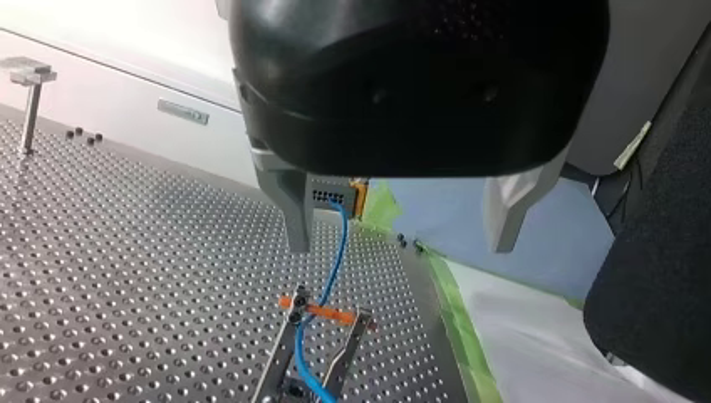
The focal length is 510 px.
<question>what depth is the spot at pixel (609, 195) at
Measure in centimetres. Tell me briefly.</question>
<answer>Looking through the camera, the spot at pixel (609, 195) is about 124.5 centimeters away.</answer>
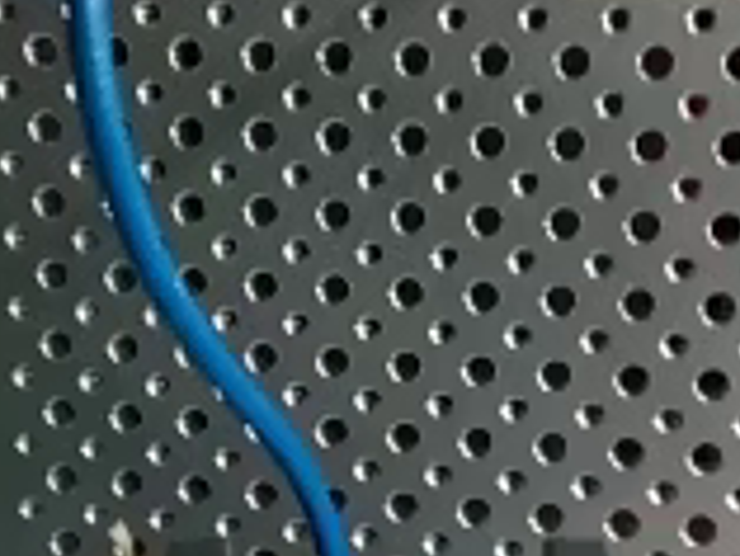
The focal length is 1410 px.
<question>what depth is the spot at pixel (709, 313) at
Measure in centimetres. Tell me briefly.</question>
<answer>Looking through the camera, the spot at pixel (709, 313) is about 36.6 centimeters away.</answer>
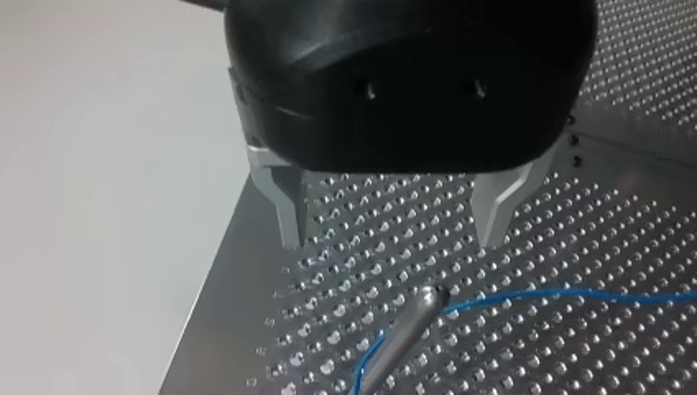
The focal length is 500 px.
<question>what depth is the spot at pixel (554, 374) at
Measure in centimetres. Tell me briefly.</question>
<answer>Looking through the camera, the spot at pixel (554, 374) is about 34.7 centimeters away.</answer>
